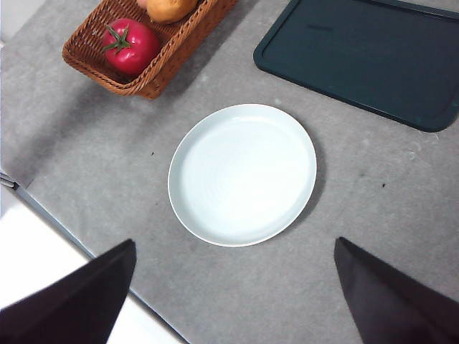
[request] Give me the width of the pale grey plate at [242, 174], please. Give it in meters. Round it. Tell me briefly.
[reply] The span of the pale grey plate at [242, 174] from edge to edge is 0.19 meters.
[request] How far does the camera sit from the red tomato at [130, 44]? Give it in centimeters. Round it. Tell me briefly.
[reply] The camera is separated from the red tomato at [130, 44] by 45 centimeters.
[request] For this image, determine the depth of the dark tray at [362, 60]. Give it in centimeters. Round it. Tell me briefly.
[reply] The distance between the lens and the dark tray at [362, 60] is 42 centimeters.
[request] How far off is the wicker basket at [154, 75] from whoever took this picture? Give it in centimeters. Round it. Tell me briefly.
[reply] In this image, the depth of the wicker basket at [154, 75] is roughly 44 centimeters.
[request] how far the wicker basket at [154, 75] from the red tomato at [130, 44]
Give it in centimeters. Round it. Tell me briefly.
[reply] Between the wicker basket at [154, 75] and the red tomato at [130, 44], the distance is 6 centimeters.
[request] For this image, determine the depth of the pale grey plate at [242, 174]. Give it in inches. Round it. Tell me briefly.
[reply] In camera coordinates, the pale grey plate at [242, 174] has a depth of 16 inches.
